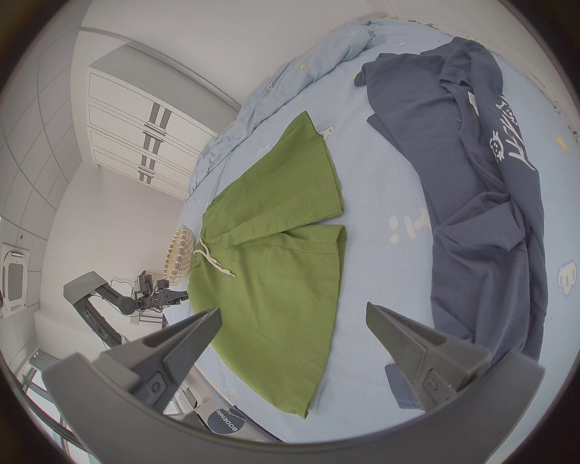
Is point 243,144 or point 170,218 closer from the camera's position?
point 243,144

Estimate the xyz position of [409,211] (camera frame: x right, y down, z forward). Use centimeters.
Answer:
(13.3, -2.3, 14.7)

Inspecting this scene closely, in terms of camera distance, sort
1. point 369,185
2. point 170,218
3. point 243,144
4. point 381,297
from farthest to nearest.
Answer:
point 170,218
point 243,144
point 369,185
point 381,297

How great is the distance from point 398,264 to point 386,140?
0.583 ft

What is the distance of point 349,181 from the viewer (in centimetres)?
21.4

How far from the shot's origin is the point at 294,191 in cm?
27.3

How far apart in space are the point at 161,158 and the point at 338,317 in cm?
217.1

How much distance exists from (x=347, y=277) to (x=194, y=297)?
40.1 centimetres

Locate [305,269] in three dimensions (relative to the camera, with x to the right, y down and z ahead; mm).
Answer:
(23, 51, 216)

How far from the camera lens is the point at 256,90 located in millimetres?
642

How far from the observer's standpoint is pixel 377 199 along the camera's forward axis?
178 millimetres

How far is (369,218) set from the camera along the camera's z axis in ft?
0.58

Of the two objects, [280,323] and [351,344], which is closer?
[351,344]

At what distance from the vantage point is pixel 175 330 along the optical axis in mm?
56

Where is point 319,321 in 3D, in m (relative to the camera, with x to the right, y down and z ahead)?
(0.037, 0.111, 0.179)

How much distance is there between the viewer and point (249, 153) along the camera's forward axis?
0.52m

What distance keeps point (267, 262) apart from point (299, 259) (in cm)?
7.1

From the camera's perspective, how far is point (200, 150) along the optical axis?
1342mm

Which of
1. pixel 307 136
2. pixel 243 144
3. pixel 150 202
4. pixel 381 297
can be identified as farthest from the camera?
pixel 150 202

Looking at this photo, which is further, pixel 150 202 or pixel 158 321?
pixel 158 321

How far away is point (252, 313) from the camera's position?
0.855ft

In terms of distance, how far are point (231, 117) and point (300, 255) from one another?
1.73 m

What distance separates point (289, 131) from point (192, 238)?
54.1 centimetres
